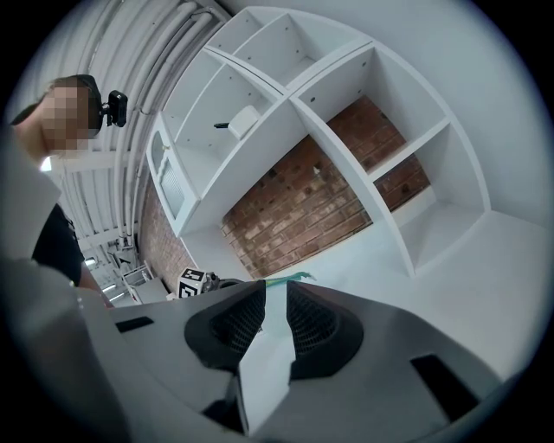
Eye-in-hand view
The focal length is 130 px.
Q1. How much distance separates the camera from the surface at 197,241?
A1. about 60.9 centimeters

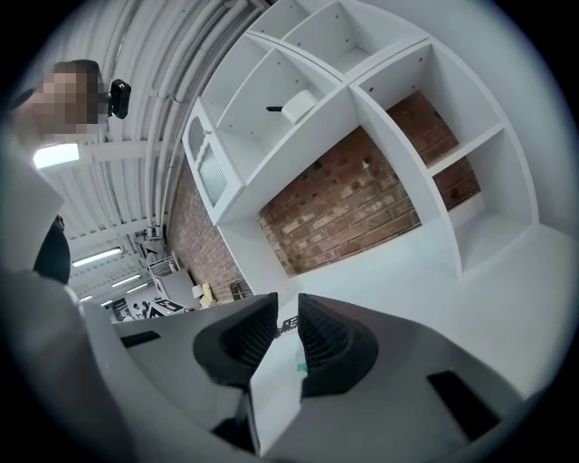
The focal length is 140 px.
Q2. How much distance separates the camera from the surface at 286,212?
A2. about 75.5 centimeters

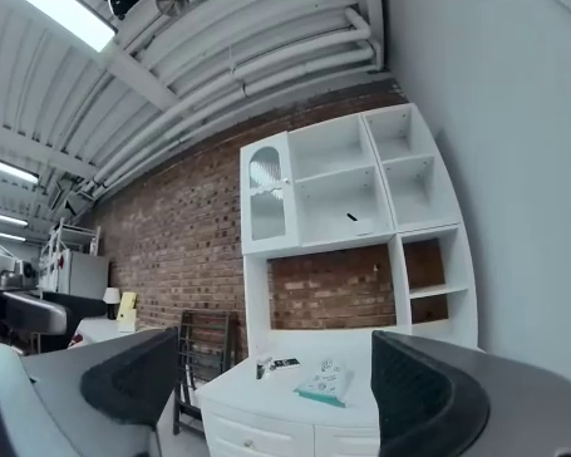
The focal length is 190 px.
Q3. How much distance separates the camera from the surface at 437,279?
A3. about 85.8 centimeters

